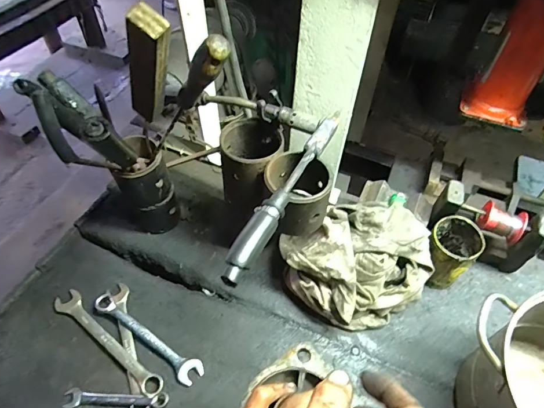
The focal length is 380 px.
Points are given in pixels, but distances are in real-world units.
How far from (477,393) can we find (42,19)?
2.77 meters

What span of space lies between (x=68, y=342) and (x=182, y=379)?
0.19 meters

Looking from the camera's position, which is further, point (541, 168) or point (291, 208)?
point (541, 168)

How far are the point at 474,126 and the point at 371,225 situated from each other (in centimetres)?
212.6

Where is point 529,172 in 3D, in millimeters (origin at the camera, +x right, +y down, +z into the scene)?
(966, -116, 1389)

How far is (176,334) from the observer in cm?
59.9

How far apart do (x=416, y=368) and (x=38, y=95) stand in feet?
2.01

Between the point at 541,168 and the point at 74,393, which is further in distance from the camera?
the point at 541,168

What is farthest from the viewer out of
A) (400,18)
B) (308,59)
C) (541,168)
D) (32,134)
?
(32,134)

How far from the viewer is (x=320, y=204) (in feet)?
1.56

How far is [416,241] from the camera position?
1.762 feet

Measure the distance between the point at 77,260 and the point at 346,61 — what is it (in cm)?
59.7

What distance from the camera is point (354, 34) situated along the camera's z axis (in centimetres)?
64.3

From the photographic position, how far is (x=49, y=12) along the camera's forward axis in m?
2.30

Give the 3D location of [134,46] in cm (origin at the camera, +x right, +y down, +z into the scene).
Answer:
(-11.2, -12.8, 30.8)

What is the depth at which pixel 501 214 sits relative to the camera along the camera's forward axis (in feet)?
1.92

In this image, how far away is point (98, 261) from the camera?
66.9 centimetres

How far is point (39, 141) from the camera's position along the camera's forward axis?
2.45 m

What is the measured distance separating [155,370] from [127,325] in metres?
0.08

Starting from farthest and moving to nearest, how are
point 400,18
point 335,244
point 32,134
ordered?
point 32,134
point 400,18
point 335,244

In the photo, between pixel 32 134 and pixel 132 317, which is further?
pixel 32 134

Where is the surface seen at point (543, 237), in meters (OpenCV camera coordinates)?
(0.403, 0.050, 0.552)

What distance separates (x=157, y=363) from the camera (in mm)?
571
